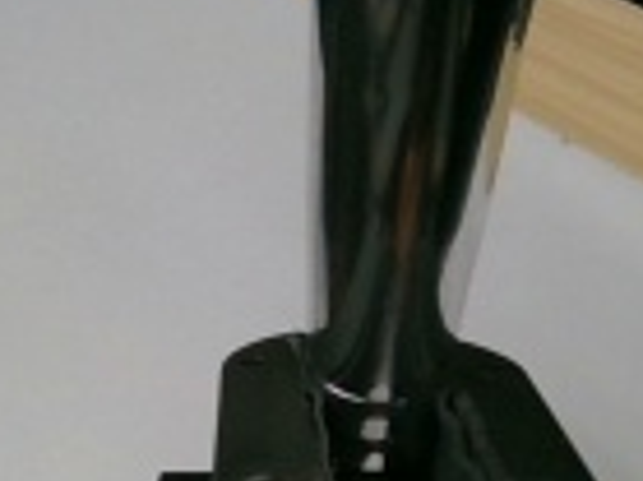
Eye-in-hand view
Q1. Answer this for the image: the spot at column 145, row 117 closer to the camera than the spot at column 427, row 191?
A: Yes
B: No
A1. B

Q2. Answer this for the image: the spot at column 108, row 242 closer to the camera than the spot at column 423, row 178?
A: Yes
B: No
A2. B

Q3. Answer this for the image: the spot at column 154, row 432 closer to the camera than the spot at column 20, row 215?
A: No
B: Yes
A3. B

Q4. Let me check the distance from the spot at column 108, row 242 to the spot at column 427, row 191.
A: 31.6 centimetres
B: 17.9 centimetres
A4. A

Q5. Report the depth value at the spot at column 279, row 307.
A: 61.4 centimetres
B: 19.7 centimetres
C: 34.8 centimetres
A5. C

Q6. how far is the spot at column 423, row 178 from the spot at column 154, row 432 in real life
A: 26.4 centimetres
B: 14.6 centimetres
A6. A

